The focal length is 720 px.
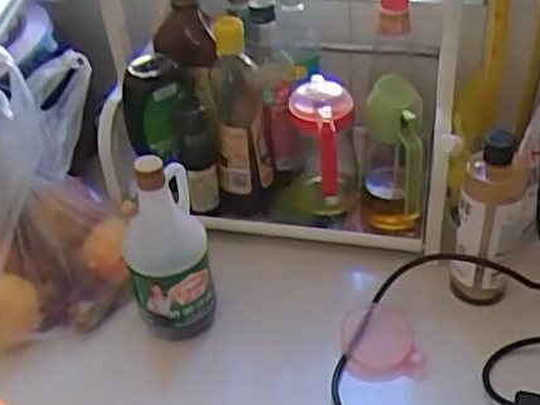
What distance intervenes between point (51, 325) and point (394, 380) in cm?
38.5

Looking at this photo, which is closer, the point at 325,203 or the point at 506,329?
the point at 506,329

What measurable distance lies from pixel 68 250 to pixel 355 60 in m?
0.47

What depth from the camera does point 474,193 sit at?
27.94 inches

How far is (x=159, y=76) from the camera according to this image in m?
0.90

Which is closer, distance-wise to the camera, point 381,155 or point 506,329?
point 506,329

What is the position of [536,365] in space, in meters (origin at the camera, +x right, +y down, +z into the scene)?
(0.280, 0.171, 0.755)

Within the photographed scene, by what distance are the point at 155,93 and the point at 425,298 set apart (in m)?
0.40

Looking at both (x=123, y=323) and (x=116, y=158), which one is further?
(x=116, y=158)

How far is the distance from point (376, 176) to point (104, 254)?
347 mm

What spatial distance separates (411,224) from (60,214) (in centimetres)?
42.1

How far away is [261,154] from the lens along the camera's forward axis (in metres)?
0.91

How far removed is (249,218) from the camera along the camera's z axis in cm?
89.9

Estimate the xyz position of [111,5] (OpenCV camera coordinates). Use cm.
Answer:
(-19.6, -24.4, 88.7)

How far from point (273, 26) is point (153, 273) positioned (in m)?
0.36

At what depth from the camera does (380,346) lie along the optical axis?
76.2 centimetres

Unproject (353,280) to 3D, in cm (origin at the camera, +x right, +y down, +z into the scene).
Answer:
(10.4, 9.7, 89.6)

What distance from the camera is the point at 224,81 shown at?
0.88m

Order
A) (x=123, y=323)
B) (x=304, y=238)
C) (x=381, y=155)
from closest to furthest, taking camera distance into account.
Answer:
(x=123, y=323) → (x=304, y=238) → (x=381, y=155)

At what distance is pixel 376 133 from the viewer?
0.82 metres

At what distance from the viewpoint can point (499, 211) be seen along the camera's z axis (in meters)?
0.71

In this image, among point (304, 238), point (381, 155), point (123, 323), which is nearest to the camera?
point (123, 323)

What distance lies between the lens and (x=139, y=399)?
77.2 cm
